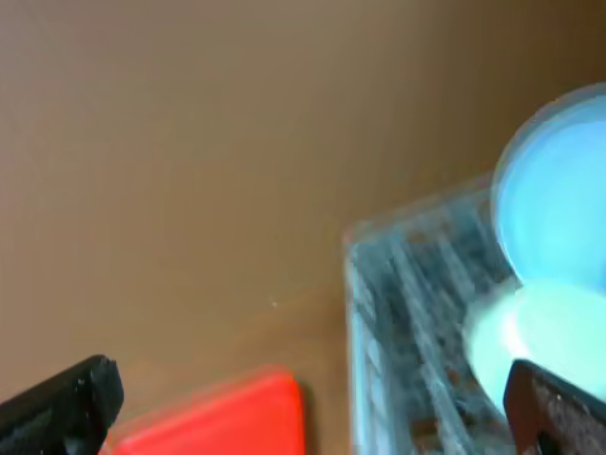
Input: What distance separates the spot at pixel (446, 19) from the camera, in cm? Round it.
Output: 54 centimetres.
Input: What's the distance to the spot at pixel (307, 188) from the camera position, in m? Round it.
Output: 0.62 metres.
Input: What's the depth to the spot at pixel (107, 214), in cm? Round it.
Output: 62 centimetres.
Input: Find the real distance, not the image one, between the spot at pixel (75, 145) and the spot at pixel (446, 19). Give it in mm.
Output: 543 millimetres.
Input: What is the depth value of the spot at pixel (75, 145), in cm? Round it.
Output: 58 centimetres.
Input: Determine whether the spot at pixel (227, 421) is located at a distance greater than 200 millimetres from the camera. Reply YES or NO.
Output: YES.
